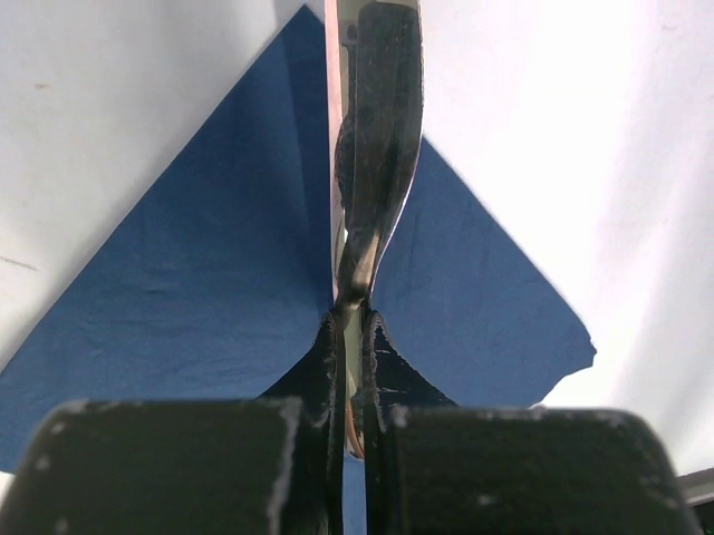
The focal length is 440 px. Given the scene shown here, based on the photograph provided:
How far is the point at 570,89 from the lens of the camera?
14.1cm

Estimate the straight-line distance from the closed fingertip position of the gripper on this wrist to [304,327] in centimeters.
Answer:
2.6

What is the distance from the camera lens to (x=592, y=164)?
158 mm

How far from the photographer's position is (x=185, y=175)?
0.127 meters

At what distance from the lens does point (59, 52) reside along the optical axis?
0.351 feet

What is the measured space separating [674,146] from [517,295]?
0.080 m

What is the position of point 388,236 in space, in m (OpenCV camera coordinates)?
(0.008, -0.010, 0.125)

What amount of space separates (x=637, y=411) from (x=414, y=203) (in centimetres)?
21.3

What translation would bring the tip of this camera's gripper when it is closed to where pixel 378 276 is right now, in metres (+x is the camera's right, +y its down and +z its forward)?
(0.008, -0.015, 0.011)

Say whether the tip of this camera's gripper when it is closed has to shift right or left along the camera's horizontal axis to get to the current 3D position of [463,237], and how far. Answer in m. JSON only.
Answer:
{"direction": "right", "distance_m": 0.040}

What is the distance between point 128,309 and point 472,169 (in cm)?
12.5

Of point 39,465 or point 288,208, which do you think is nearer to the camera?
point 39,465

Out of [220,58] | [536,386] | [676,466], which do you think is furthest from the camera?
[676,466]

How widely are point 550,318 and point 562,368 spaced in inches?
1.51

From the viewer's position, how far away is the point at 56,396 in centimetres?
15.8

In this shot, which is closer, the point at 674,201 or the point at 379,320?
the point at 379,320

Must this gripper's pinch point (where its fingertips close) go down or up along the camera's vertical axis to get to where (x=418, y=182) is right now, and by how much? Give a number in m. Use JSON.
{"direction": "up", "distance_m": 0.047}

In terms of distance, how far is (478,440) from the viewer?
3.3cm

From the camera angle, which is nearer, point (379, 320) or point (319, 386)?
point (319, 386)

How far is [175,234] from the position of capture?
0.136 metres

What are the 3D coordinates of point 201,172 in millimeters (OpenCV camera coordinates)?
(-47, -29, 128)

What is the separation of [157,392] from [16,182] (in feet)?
0.288

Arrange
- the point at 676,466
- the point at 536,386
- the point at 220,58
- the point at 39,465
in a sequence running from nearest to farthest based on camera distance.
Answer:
the point at 39,465 → the point at 220,58 → the point at 536,386 → the point at 676,466

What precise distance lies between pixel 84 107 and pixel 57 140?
0.49 inches

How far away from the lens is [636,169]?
0.538ft

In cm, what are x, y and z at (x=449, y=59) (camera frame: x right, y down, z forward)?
(2.6, -6.3, 12.8)

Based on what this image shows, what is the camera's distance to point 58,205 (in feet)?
0.412
